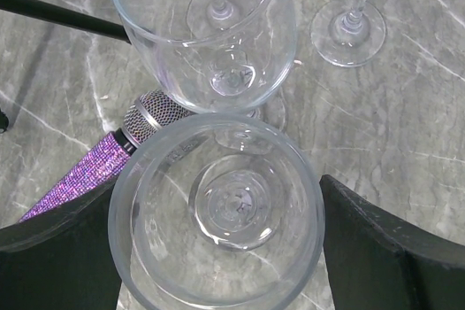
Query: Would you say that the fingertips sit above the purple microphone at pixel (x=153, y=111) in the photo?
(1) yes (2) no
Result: 2
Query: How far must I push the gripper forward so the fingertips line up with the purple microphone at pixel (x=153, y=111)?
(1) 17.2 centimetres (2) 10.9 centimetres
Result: 2
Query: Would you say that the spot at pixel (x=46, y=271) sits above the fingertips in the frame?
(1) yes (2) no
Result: 2
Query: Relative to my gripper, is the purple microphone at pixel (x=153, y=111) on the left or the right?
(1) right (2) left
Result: 2
